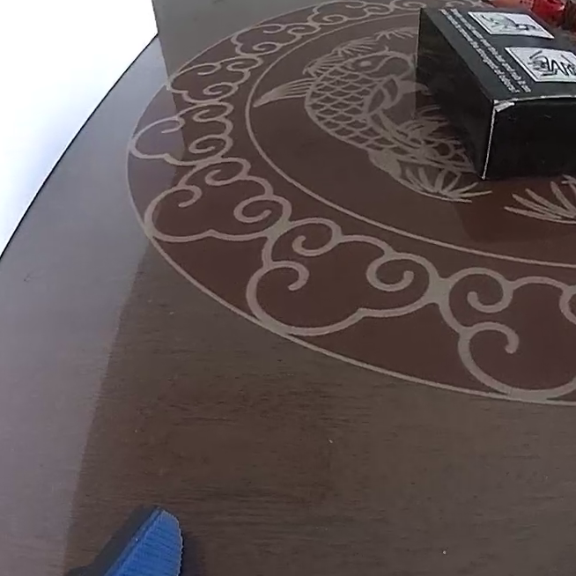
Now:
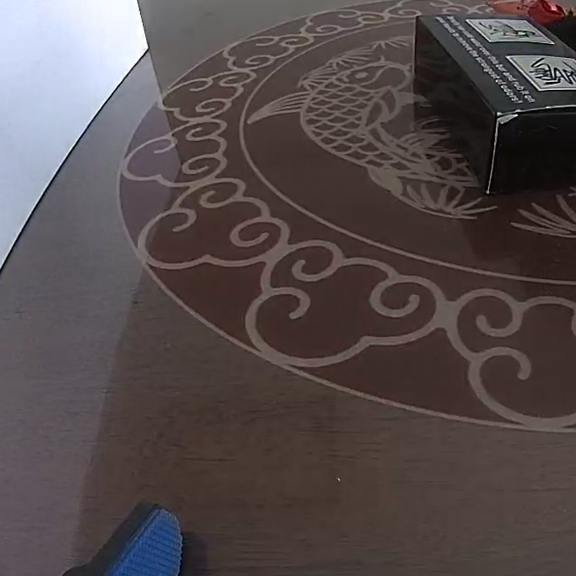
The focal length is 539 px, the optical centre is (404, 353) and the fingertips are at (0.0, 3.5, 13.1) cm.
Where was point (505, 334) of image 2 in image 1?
[494, 310]
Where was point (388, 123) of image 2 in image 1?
[390, 110]
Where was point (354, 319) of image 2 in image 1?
[350, 292]
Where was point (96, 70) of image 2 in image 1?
[106, 51]
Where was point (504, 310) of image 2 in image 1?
[495, 288]
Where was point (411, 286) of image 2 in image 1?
[406, 263]
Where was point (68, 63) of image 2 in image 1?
[77, 45]
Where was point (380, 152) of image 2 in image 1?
[380, 137]
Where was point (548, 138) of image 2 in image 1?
[543, 127]
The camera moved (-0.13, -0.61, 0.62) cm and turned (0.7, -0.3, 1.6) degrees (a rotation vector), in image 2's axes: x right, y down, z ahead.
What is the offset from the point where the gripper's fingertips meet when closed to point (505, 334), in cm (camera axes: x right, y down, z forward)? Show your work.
Same point in image 1: (494, 310)
Lens distortion: small
With the camera's turn undone = (494, 310) rotated by (-0.7, 0.3, -1.6) degrees = (496, 314)
Parallax in y = 314 - 334 = -20 px
Pixels from centre = 314 - 353 = -39 px
Depth = (focal length × move down - pixels from centre × move ahead) / parallax = (539 × (-0.61) - (-39) × 0.62) / (-20) = (-328.79 - (-24.18)) / (-20) = -304.61 / (-20) = 15.2 cm
Right of the camera = (x - centre x) × depth / focal length = (505 - 404) × 15.2 / 539 = 2.8 cm
Down from the camera = (y - centre y) × depth / focal length = (334 - 353) × 15.2 / 539 = -0.5 cm
From the fingertips = (right, down, depth) - fingertips = (2.8, -0.5, 15.2) - (0.0, 3.5, 13.1) = (2.8, -4.0, 2.1) cm
Between the fingers? no
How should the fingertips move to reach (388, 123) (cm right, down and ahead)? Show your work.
Same point in image 1: (390, 110)
Lens distortion: too large to triangulate
Depth ≈ 21.2 cm
Right of the camera ≈ -0.6 cm
Down from the camera ≈ -9.7 cm
From the fingertips = (right, down, depth) - fingertips = (-0.6, -9.7, 21.2) - (0.0, 3.5, 13.1) = (-0.6, -13.2, 8.1) cm
Between the fingers? no
